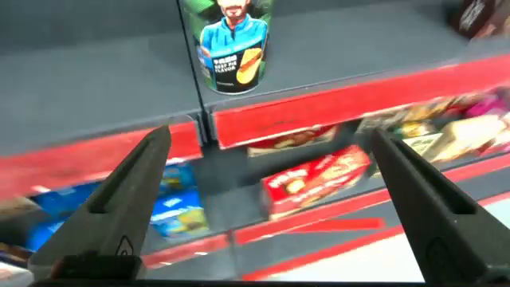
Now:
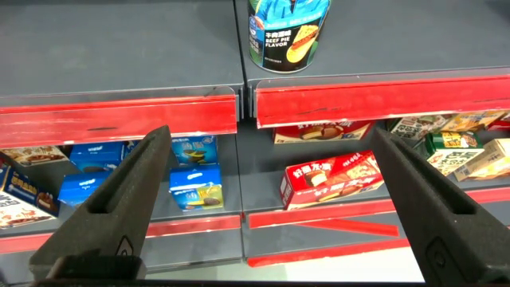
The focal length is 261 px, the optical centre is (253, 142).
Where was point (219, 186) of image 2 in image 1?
[200, 208]
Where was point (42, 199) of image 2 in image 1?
[14, 254]
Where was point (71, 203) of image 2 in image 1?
hidden
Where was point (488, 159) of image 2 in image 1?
[448, 142]
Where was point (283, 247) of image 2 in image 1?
[276, 258]
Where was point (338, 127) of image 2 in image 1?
[308, 133]
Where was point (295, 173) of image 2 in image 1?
[271, 184]
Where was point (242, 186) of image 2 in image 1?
[224, 204]
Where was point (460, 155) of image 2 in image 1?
[422, 141]
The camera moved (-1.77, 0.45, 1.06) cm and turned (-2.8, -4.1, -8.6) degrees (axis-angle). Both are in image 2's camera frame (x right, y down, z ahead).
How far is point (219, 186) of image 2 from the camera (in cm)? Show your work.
In image 1: (200, 208)
Lens distortion: small
Without the rotation = (200, 208) rotated by (2.8, 4.1, 8.6) degrees = (212, 187)
Disparity in x = 212 - 219 = -7 px, too small to triangulate
Estimated depth ≈ 49.9 cm
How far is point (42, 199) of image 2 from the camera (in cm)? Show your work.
In image 1: (14, 254)
Lens distortion: small
Without the rotation = (14, 254) rotated by (2.8, 4.1, 8.6) degrees = (38, 200)
Disparity in x = 38 - 42 = -4 px, too small to triangulate
Estimated depth ≈ 52.1 cm
